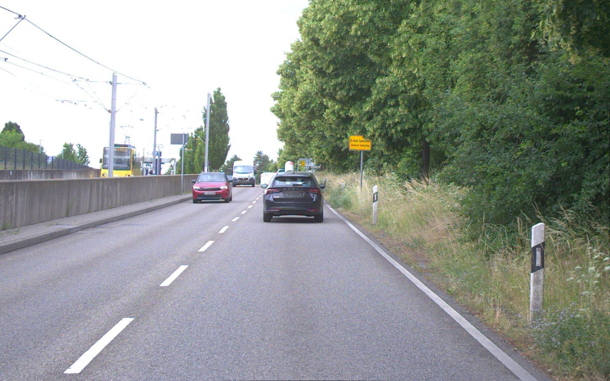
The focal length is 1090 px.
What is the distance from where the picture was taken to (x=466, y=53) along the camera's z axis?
19.3 metres

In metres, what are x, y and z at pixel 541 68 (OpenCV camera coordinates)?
(3.39, -1.67, 15.45)

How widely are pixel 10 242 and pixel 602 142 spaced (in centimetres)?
1105

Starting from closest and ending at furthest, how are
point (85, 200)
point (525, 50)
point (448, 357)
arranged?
point (448, 357) < point (525, 50) < point (85, 200)

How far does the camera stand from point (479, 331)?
34.7 ft

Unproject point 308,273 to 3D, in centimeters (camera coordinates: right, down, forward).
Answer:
(8, 127, 1613)

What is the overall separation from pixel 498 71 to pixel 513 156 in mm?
1400

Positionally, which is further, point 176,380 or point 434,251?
point 434,251

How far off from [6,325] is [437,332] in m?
4.21

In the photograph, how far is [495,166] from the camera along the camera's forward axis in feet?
56.7

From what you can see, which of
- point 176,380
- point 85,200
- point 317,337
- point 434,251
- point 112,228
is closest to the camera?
point 176,380

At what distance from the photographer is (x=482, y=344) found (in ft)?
32.5

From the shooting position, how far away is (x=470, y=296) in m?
13.3

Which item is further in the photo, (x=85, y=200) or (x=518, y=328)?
(x=85, y=200)

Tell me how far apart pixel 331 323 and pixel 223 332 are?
1219 mm

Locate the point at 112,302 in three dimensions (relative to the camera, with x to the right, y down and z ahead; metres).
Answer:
(-2.20, 1.33, 12.60)

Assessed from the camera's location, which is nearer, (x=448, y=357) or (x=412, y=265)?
(x=448, y=357)

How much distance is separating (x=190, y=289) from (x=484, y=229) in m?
4.60

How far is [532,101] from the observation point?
15577 mm

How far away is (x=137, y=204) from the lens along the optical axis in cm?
4063

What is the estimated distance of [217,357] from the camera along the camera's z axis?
896 centimetres

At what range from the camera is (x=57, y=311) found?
38.4ft

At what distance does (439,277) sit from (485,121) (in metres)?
2.44
